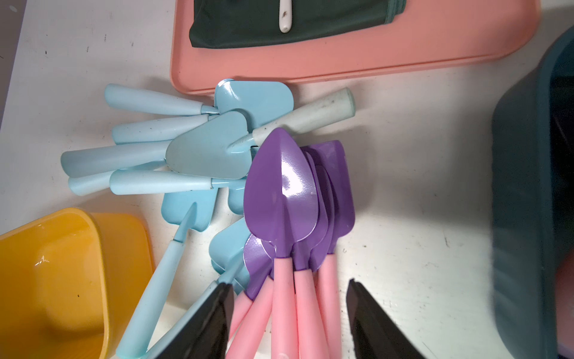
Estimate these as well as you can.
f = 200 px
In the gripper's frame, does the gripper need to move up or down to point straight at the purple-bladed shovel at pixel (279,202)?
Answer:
down
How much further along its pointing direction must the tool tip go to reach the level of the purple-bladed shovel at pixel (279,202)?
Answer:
10.3 cm
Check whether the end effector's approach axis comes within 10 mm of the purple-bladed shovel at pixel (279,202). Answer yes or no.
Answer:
no
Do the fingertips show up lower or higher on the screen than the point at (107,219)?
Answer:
lower
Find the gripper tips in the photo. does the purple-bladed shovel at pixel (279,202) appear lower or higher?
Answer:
higher
